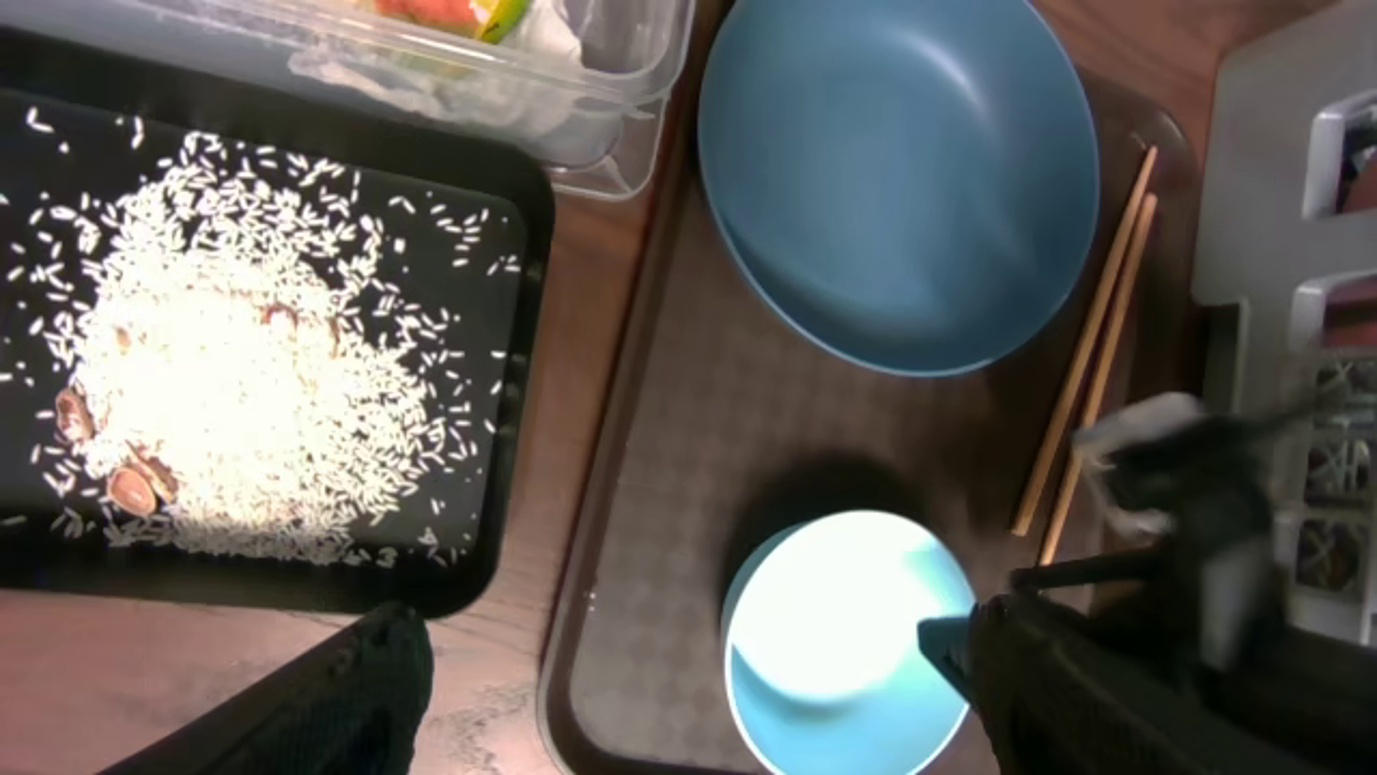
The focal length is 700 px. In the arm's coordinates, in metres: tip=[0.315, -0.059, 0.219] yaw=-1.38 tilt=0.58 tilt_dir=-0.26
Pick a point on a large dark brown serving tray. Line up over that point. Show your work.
Large dark brown serving tray: pixel (89, 87)
Going straight down, the gripper lands at: (550, 493)
Gap right in the picture ≈ -0.180 m
Gap up in the picture ≈ 0.157 m
Picture right, in the arm's axes = (cos(yaw), sin(yaw)) = (cos(-1.38), sin(-1.38)) = (0.190, -0.982)
Picture up, in the arm's axes = (-sin(yaw), cos(yaw)) = (0.982, 0.190)
Move = gap right * picture right + gap up * picture up = -0.180 * (0.190, -0.982) + 0.157 * (0.982, 0.190) = (0.120, 0.207) m
Target = tip + move = (0.315, -0.059) + (0.120, 0.207) = (0.435, 0.148) m
Length of the move = sqrt(0.120^2 + 0.207^2) = 0.239 m
Lined up before the move (within 0.02 m)? 0.239 >= 0.02, so no
